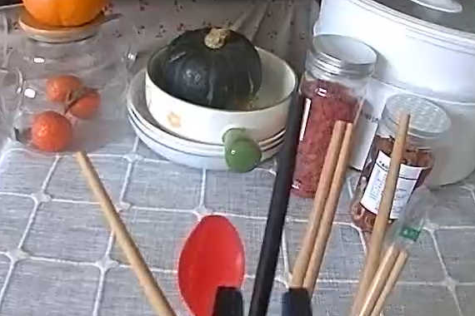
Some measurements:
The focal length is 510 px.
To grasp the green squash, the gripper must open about 105 mm.
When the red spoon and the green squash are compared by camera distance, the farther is the green squash.
